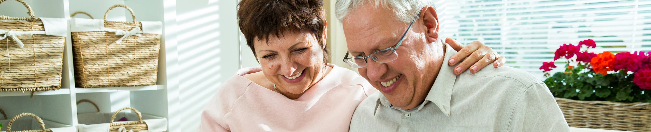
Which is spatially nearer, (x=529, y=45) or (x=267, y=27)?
(x=267, y=27)

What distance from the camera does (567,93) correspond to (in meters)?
2.25

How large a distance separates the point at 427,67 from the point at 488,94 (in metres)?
0.17

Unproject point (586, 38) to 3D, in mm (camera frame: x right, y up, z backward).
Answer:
(1769, 186, -2854)

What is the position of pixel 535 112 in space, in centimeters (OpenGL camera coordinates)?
(48, -11, -96)

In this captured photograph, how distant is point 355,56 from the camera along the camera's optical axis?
1.19 m

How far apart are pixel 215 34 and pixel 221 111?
1228 millimetres

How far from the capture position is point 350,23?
3.73 feet

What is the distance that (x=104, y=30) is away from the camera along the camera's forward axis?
1972 millimetres

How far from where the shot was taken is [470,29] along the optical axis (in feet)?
10.5

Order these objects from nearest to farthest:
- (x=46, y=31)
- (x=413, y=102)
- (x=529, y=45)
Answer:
(x=413, y=102) < (x=46, y=31) < (x=529, y=45)

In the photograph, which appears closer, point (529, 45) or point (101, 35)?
point (101, 35)

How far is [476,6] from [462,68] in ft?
7.27

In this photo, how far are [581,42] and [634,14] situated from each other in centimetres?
72

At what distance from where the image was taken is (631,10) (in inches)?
107

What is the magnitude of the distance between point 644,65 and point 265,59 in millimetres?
1827

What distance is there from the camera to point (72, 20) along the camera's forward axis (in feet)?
6.24

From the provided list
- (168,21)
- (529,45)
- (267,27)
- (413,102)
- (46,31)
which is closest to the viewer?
(413,102)

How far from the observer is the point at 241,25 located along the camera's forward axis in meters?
1.51

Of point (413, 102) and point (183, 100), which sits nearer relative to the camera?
point (413, 102)

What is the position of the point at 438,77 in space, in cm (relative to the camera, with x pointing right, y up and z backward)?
(30, -3, -112)

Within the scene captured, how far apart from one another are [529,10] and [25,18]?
9.71ft

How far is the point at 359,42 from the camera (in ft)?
3.69
